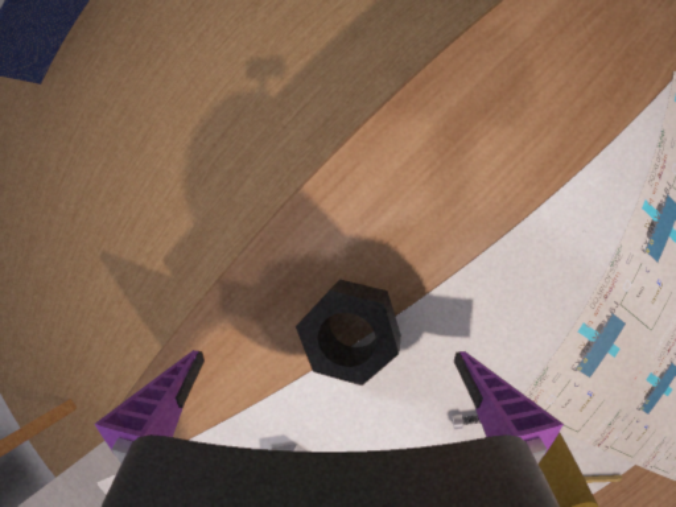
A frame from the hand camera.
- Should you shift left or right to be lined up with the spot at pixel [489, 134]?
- Right.
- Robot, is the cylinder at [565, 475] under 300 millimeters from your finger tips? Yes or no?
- Yes.
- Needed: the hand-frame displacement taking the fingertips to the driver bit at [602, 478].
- Right by 175 millimeters; down by 98 millimeters; back by 40 millimeters.
